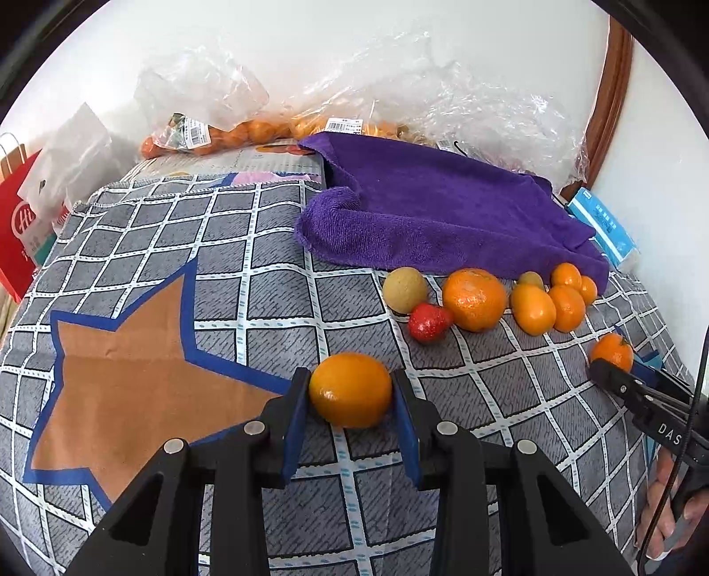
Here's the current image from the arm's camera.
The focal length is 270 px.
does the smooth orange at (349, 390) sit closer to the lens than the checked cloth at (248, 288) does
Return a boolean. Answer: true
how far the checked cloth at (248, 288) from the smooth orange at (349, 390) Answer: ~0.088 m
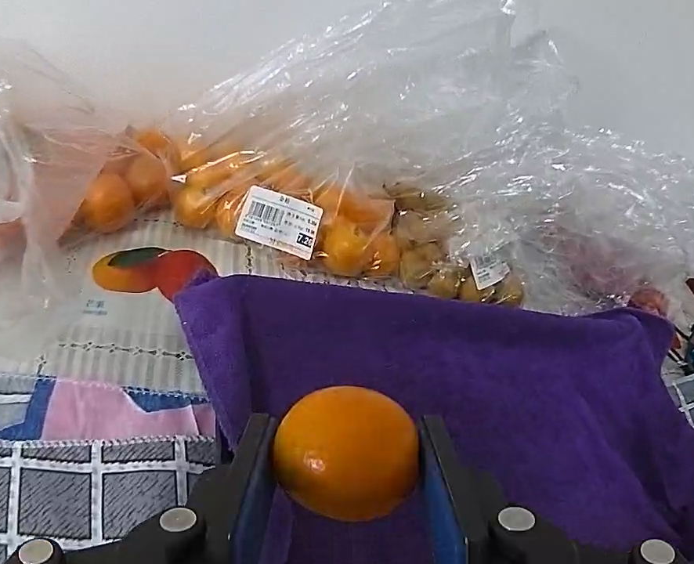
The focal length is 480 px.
does the purple towel at (510, 389) sit closer to the lens than the point at (253, 333) does
Return a boolean. Answer: false
how far the point at (253, 333) from the purple towel at (510, 389) Answer: ~0.173 m
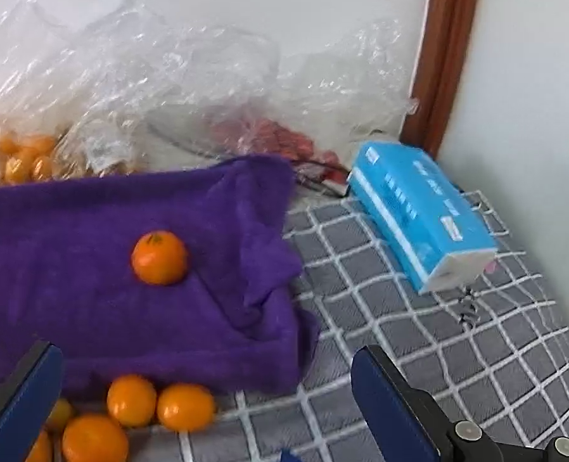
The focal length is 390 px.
does the point at (328, 15) sit closer to the lens than the blue tissue pack at (421, 215) does
Return a boolean. Answer: false
how far the purple towel at (86, 266) from the blue tissue pack at (421, 215) Answer: ~0.291 m
